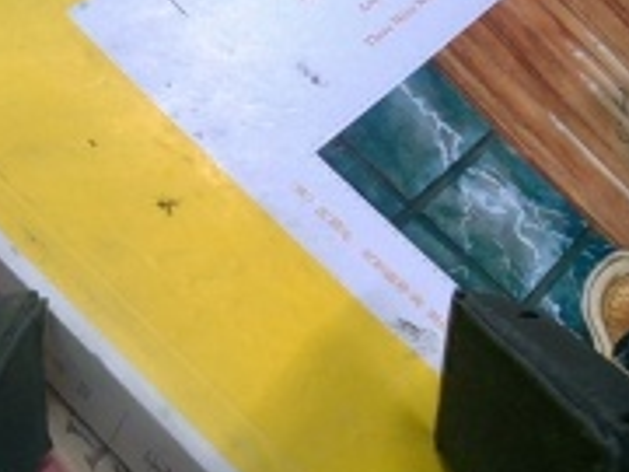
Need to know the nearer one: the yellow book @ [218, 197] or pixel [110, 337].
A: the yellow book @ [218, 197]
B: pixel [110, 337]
B

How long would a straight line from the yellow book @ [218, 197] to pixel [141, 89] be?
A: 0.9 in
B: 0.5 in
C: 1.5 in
A

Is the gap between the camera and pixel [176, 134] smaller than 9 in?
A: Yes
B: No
A

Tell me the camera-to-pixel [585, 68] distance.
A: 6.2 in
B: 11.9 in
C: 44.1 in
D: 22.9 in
A

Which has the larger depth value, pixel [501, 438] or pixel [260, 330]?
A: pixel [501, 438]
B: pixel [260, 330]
B

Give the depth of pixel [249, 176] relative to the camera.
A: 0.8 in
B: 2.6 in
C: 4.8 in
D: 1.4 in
C

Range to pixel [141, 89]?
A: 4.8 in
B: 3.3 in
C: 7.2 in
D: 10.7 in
A

